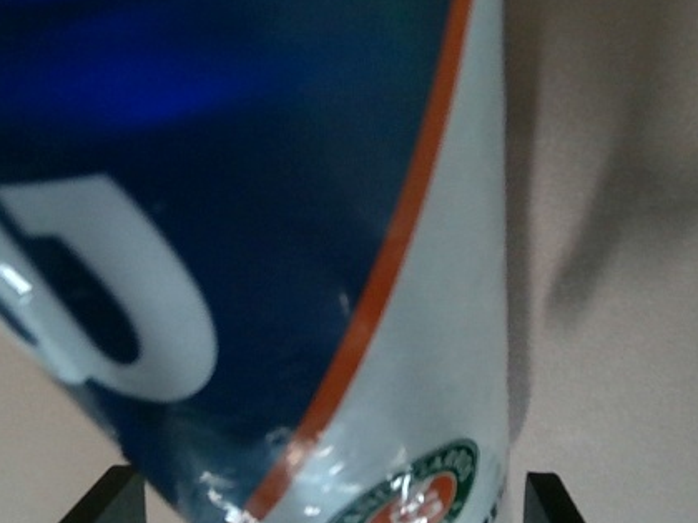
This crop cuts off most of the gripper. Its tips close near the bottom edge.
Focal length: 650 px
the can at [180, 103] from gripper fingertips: 5 inches
